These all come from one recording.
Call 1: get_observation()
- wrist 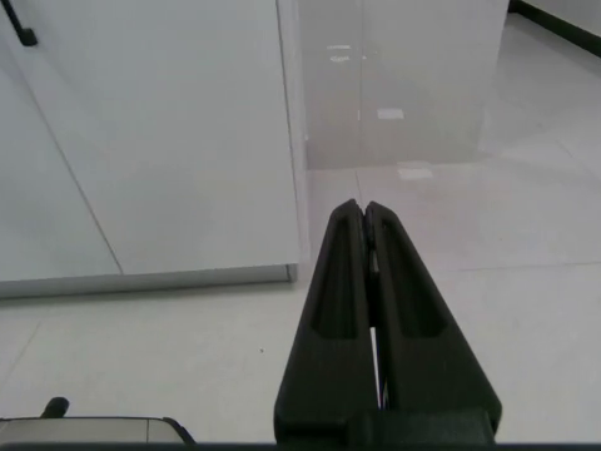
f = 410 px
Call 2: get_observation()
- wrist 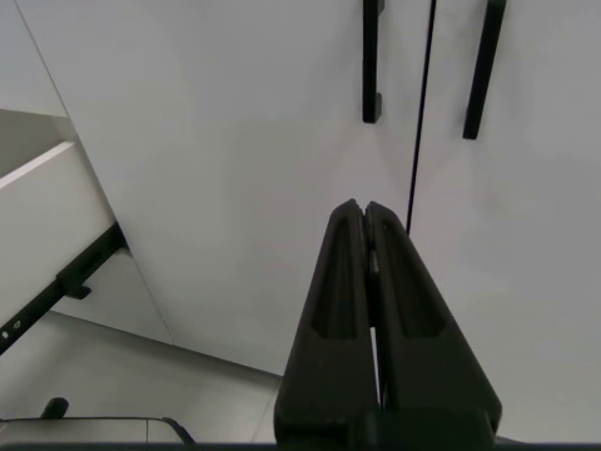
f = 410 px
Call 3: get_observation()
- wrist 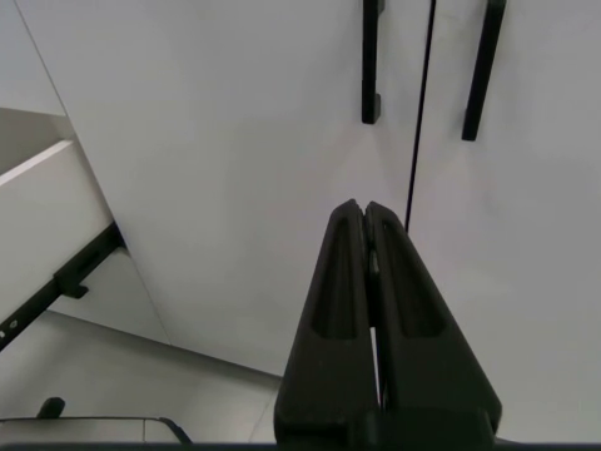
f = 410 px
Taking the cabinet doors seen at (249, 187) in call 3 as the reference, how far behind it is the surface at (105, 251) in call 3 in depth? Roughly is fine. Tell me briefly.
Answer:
By about 15 centimetres.
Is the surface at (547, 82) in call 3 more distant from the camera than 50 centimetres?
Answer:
No
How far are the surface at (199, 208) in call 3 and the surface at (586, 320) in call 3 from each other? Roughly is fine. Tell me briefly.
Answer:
About 43 centimetres.
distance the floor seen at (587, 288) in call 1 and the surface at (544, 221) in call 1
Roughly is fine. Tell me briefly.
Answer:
My estimate is 25 centimetres.
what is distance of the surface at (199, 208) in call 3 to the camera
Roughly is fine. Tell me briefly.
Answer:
I'd say 49 centimetres.
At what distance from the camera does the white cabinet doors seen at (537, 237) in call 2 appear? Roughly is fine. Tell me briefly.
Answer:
Estimated at 34 centimetres.
